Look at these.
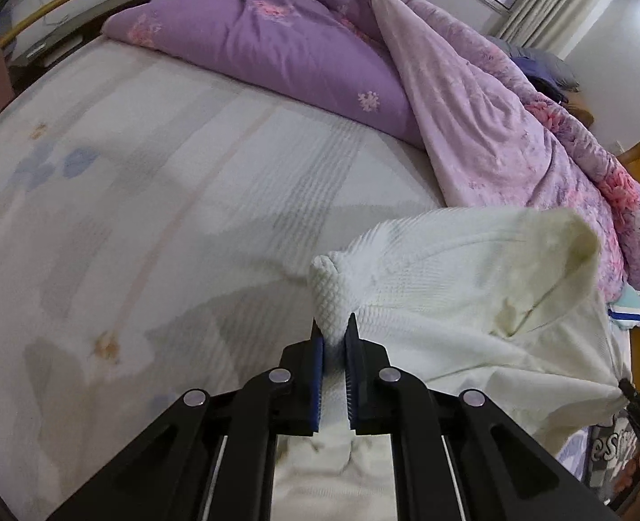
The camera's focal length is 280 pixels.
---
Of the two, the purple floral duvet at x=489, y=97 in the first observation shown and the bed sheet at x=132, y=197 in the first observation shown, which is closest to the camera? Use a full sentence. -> Of the two, the purple floral duvet at x=489, y=97 in the first observation shown and the bed sheet at x=132, y=197 in the first observation shown, the one nearest the camera is the bed sheet.
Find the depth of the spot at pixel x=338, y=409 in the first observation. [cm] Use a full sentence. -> The spot at pixel x=338, y=409 in the first observation appears at a camera distance of 11.8 cm.
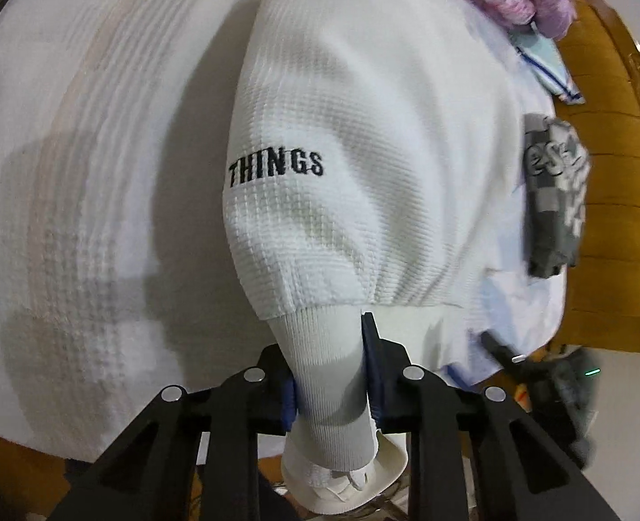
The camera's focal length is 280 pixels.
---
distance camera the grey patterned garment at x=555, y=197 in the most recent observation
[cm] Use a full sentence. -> Looking through the camera, the grey patterned garment at x=555, y=197 in the most recent observation is about 34.7 cm away.
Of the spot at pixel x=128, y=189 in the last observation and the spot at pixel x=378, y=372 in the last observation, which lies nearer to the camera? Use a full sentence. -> Of the spot at pixel x=128, y=189 in the last observation and the spot at pixel x=378, y=372 in the last observation, the shallower in depth is the spot at pixel x=378, y=372 in the last observation.
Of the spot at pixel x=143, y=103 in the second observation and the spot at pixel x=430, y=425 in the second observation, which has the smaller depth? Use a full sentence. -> Comparing how far the spot at pixel x=143, y=103 in the second observation and the spot at pixel x=430, y=425 in the second observation are from the camera, the nearer is the spot at pixel x=430, y=425 in the second observation.
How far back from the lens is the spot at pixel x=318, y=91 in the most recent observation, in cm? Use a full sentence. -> The camera's distance to the spot at pixel x=318, y=91 in the most recent observation comes out to 10.8 cm.
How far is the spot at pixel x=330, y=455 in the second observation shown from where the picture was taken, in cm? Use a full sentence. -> The spot at pixel x=330, y=455 in the second observation shown is at a depth of 8.9 cm.
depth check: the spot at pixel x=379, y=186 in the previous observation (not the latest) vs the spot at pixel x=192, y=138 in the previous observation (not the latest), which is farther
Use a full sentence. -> Between the spot at pixel x=192, y=138 in the previous observation (not the latest) and the spot at pixel x=379, y=186 in the previous observation (not the latest), the one that lies farther from the camera is the spot at pixel x=379, y=186 in the previous observation (not the latest).
